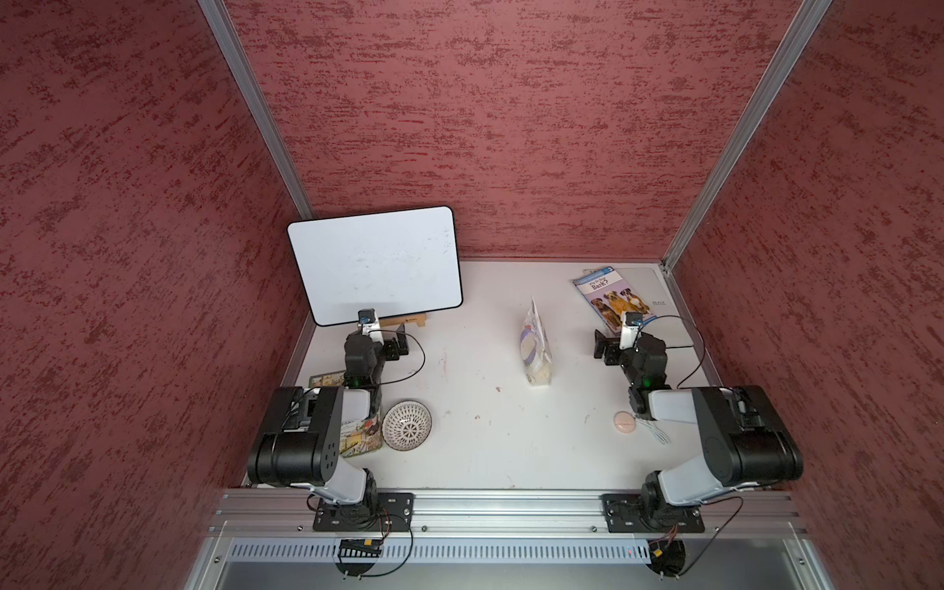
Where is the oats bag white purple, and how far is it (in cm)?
(536, 358), 86.8 cm
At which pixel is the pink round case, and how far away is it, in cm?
(624, 421), 87.2 cm
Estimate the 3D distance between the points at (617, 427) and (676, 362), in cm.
28.6
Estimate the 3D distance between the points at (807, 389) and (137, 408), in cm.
124.6
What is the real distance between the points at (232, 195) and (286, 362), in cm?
47.9
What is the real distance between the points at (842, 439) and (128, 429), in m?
1.24
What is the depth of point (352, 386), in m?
0.74
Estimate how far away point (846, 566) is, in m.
0.66
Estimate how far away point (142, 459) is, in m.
0.59
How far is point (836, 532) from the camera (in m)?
0.68
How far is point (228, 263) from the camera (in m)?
0.78
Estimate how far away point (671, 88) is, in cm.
84.3
